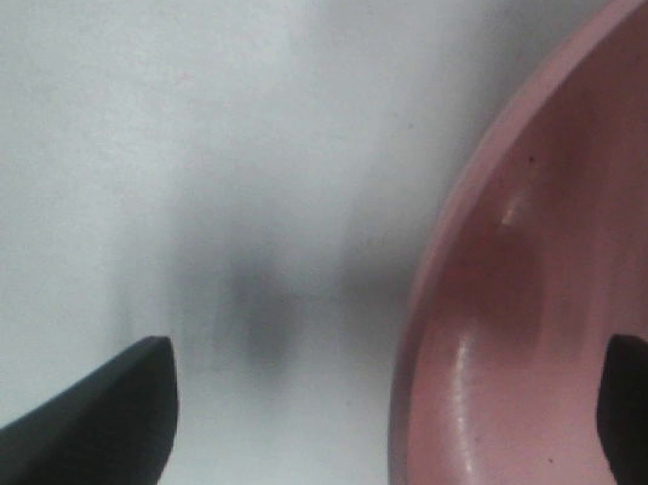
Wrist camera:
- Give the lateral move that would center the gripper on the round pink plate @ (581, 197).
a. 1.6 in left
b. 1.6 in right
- b. 1.6 in right
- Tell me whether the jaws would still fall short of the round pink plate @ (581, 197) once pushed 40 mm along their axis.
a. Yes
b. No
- b. No
